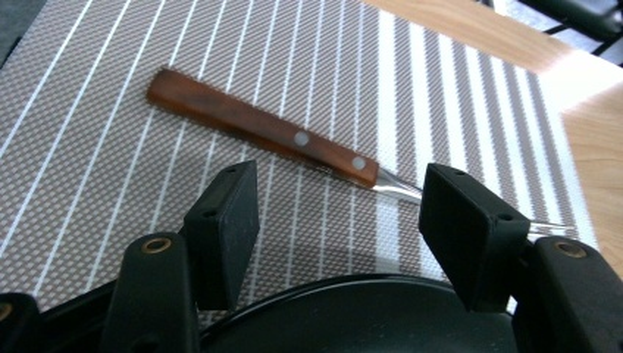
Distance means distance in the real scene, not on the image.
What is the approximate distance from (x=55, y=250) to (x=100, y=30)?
0.092m

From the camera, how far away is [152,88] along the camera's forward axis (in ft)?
0.407

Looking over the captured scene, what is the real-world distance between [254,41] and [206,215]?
0.115 meters

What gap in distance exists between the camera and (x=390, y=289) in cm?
8.8

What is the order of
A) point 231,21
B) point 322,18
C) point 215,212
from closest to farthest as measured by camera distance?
1. point 215,212
2. point 231,21
3. point 322,18

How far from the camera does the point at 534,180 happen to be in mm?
191

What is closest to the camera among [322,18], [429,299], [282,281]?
[429,299]

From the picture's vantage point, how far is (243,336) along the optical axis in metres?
0.075

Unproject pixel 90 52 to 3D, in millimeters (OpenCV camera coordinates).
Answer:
(-90, -51, 129)

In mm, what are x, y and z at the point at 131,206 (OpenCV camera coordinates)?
(-64, 11, 113)

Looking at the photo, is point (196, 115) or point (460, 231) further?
point (196, 115)

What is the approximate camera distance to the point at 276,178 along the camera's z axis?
0.135 meters

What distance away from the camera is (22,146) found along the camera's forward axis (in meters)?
0.109

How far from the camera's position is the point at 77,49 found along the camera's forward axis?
12.8cm

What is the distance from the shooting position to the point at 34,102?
11.5 cm

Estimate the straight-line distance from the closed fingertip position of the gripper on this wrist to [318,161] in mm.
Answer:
27

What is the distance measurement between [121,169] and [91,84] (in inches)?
1.52

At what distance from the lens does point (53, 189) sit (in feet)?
0.351

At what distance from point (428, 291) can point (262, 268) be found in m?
0.059

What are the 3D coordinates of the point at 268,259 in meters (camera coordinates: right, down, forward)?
(-0.017, 0.031, 0.121)

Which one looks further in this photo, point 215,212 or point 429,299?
point 429,299

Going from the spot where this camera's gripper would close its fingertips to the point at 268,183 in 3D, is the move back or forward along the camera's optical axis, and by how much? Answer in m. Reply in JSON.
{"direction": "forward", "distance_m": 0.019}

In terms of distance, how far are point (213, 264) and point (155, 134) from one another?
0.075m

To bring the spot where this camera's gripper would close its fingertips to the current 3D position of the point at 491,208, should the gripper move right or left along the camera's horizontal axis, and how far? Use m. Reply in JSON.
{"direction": "right", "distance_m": 0.033}

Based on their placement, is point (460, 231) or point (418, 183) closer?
point (460, 231)

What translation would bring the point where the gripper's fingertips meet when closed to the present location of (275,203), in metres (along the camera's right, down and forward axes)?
(-0.024, 0.004, 0.017)

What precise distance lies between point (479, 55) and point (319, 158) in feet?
0.532
